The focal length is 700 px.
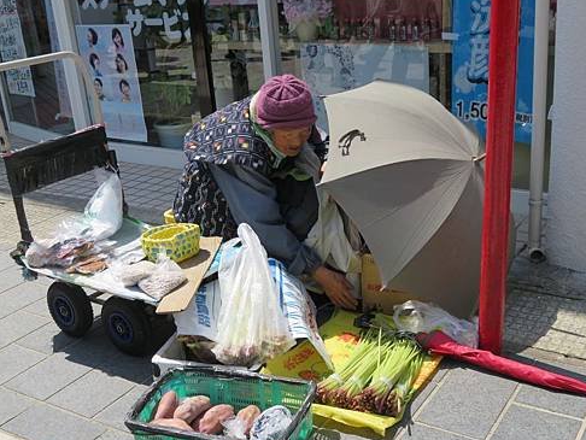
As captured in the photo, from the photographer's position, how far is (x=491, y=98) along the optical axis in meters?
3.14

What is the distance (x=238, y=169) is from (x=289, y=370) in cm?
110

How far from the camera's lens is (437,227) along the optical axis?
10.9 feet

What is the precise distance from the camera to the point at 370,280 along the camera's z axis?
12.7 ft

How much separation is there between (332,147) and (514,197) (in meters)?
2.22

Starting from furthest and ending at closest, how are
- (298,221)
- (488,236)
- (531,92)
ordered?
(531,92), (298,221), (488,236)

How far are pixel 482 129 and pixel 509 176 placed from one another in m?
2.21

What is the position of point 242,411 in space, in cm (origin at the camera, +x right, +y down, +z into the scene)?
(-22, 83, 300)

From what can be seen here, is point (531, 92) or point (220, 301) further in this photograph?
point (531, 92)

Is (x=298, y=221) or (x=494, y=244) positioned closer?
(x=494, y=244)

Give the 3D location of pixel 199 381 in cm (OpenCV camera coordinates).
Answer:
(-44, 75, 323)

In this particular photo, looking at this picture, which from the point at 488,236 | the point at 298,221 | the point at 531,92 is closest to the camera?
the point at 488,236

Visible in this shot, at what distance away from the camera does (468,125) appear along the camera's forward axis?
12.5ft

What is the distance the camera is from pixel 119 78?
25.1 ft

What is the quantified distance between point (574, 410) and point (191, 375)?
5.72 feet

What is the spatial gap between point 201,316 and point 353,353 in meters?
0.78

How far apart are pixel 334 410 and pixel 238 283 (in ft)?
2.58

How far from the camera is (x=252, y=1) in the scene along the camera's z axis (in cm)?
635

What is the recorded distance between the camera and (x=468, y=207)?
3417 millimetres

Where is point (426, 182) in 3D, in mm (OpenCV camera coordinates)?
(645, -181, 3370)

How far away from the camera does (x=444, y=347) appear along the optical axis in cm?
348

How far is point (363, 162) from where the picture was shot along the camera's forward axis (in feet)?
11.2
